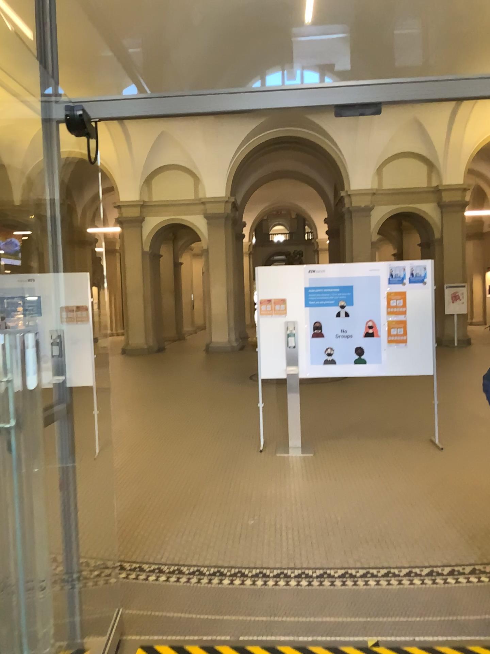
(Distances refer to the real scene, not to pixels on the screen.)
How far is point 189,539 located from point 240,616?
3.10 ft

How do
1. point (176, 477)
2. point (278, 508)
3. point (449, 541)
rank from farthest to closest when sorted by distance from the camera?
1. point (176, 477)
2. point (278, 508)
3. point (449, 541)

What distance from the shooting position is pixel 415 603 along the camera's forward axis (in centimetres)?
270

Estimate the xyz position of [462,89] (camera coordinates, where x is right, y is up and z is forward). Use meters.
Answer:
(0.93, 0.99, 2.33)

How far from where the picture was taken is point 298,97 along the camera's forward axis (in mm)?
2363

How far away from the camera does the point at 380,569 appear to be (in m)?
3.02

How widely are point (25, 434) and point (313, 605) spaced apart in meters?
1.94

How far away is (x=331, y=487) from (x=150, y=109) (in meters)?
3.29

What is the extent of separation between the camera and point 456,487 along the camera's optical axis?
4.28m

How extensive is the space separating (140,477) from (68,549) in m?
2.88

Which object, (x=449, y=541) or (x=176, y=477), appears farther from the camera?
(x=176, y=477)

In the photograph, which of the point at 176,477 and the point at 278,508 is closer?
the point at 278,508

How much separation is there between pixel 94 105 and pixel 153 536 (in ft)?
8.79

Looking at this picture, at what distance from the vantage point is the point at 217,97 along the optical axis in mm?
2357

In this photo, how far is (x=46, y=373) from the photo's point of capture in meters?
1.49

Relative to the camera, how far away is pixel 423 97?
2355 millimetres

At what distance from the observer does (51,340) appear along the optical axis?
1.50 meters

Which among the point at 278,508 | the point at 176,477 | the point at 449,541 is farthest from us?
the point at 176,477

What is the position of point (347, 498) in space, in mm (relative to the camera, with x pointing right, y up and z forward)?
(796, -1374, 4191)

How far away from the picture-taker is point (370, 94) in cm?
236

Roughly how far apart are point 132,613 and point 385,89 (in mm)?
2766

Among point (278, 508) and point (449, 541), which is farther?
point (278, 508)

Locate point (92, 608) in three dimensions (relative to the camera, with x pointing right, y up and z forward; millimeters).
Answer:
(-774, -1465, 2766)
